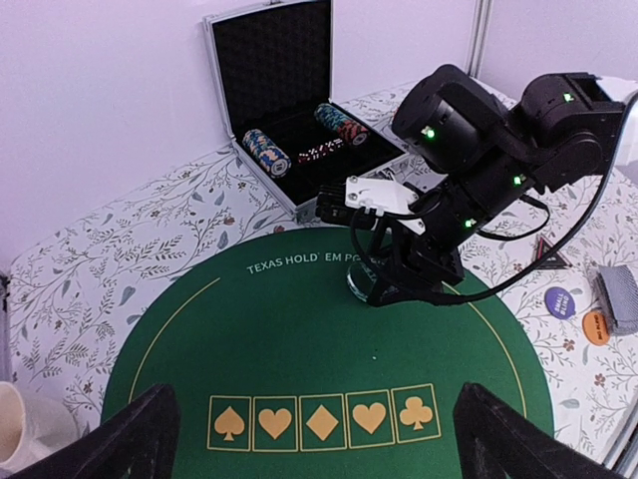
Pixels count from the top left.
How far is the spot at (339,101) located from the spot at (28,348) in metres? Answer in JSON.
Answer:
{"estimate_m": 0.696}
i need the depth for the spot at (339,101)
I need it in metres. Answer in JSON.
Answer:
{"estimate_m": 0.656}
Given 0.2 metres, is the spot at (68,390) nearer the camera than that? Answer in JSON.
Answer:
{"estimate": false}
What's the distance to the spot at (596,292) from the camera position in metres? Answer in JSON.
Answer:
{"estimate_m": 0.352}
